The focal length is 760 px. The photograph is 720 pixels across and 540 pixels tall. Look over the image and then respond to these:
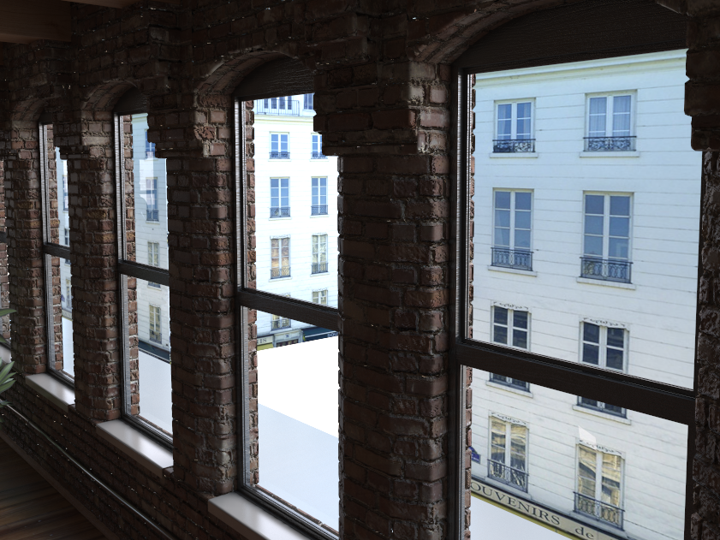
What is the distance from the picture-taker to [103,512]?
16.5 ft

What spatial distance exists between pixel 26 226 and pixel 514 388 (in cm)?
474

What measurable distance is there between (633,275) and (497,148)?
0.63 m

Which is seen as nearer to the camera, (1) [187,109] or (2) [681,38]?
(2) [681,38]

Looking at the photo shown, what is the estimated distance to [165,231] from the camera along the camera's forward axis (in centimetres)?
444

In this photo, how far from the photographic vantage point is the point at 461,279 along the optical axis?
266 cm

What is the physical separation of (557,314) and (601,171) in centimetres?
47

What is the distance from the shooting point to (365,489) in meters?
2.89

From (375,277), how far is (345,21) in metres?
0.89

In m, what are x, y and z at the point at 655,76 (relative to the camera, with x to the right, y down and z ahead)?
(0.81, -0.53, 2.05)

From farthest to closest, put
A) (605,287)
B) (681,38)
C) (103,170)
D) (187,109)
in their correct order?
1. (103,170)
2. (187,109)
3. (605,287)
4. (681,38)

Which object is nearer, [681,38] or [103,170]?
[681,38]

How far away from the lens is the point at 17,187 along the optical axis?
597 cm

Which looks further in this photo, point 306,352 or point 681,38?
point 306,352

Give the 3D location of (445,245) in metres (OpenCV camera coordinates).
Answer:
(0.30, -0.09, 2.65)

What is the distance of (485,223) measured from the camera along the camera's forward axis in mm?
2569

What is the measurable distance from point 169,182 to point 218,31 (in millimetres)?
911

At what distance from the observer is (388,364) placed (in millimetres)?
2723

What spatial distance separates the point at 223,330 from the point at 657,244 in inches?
90.7

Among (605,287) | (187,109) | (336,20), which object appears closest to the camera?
(605,287)

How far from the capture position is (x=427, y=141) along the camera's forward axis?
8.32ft

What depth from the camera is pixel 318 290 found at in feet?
11.0

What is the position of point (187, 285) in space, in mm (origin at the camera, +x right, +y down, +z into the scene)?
(-869, 76, 3852)
